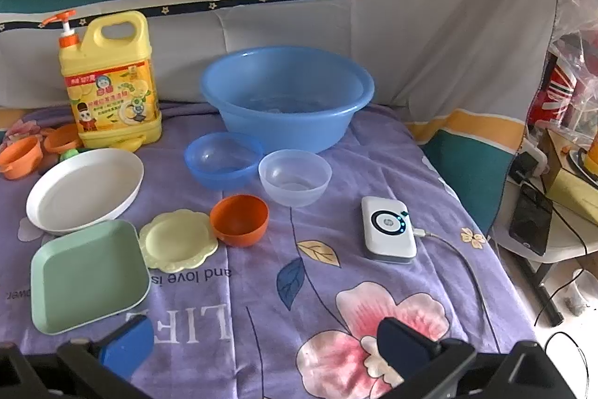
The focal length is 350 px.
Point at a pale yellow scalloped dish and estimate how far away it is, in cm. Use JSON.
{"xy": [177, 240], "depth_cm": 39.8}
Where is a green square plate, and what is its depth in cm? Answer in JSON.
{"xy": [91, 274], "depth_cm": 36.3}
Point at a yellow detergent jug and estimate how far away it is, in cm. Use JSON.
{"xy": [107, 73], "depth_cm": 45.0}
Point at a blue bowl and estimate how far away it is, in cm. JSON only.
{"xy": [286, 96], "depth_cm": 63.0}
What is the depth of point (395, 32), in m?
0.534
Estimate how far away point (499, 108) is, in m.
0.480
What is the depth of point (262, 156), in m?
0.452
